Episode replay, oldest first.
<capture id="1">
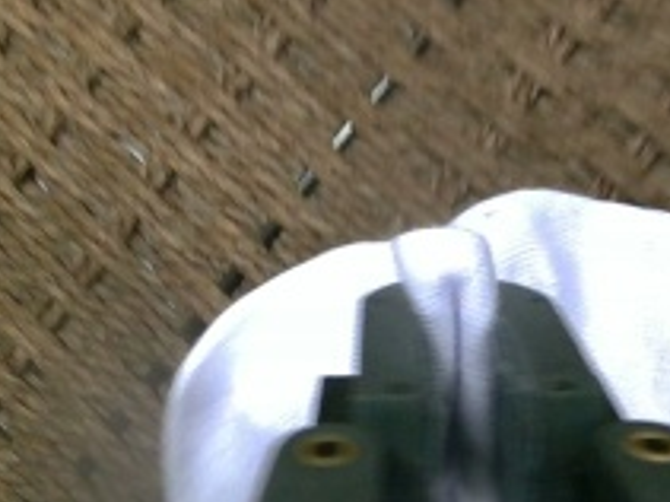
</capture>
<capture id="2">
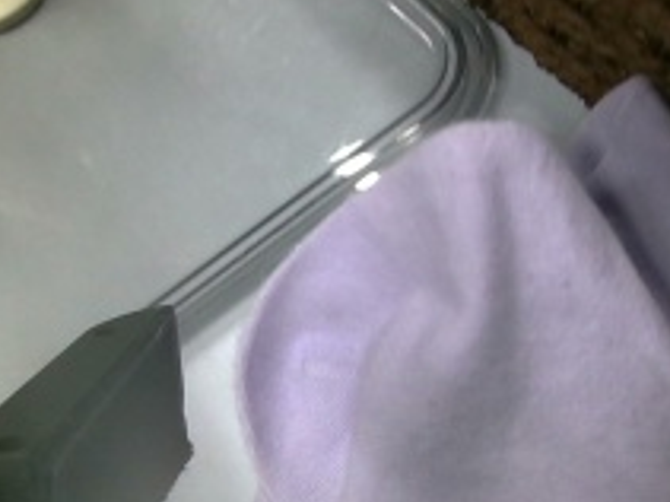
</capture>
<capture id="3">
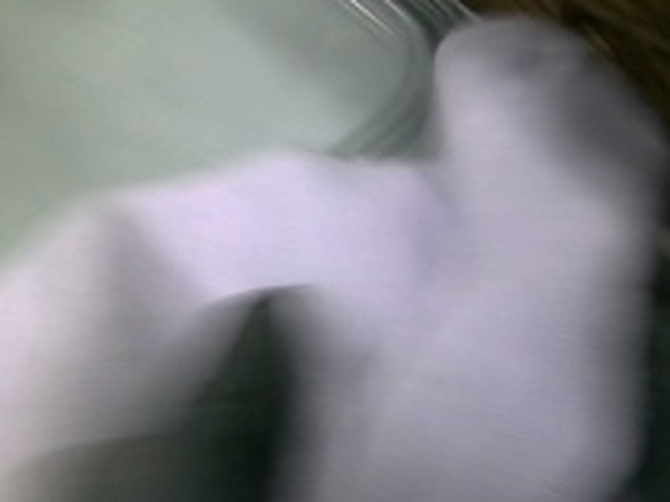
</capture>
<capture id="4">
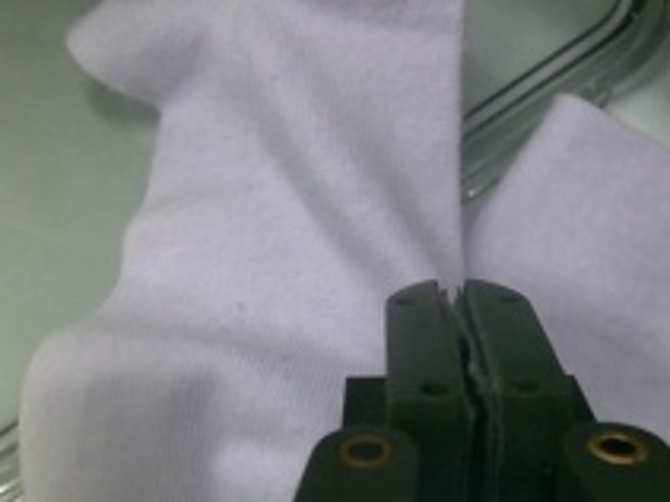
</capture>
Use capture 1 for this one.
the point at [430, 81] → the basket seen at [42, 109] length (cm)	8.4
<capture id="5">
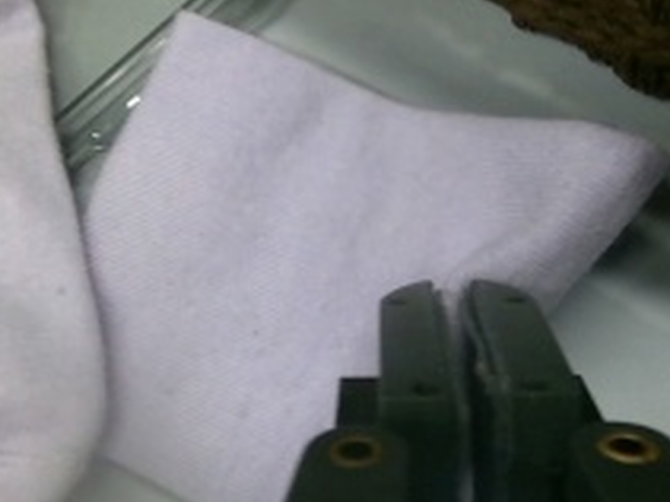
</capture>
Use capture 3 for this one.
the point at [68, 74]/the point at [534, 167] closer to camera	point at [534, 167]
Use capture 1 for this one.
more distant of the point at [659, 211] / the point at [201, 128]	point at [201, 128]
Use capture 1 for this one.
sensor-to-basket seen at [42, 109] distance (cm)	15.7
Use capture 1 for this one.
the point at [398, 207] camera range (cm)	13.7
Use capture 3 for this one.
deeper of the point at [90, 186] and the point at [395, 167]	point at [90, 186]
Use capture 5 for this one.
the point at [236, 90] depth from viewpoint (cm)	12.7
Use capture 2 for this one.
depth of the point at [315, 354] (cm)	15.3
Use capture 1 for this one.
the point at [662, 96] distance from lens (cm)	12.9
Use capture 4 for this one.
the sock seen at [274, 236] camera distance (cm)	11.7
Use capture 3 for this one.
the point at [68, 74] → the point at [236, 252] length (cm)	7.3
